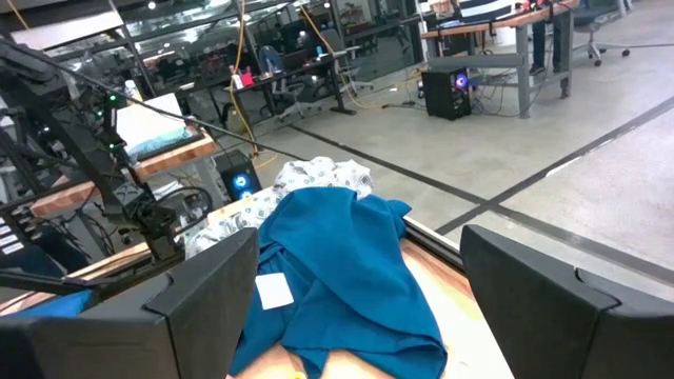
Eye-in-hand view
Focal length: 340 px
1. In the wrist cam view, is the blue cloth at pixel (359, 311) up or down from where the gripper points, and by how much? Answer in centimetres.
23.8 cm down
2. how much further does the gripper need to advance to be level with the blue cloth at pixel (359, 311)
Answer in centimetres.
25.4 cm
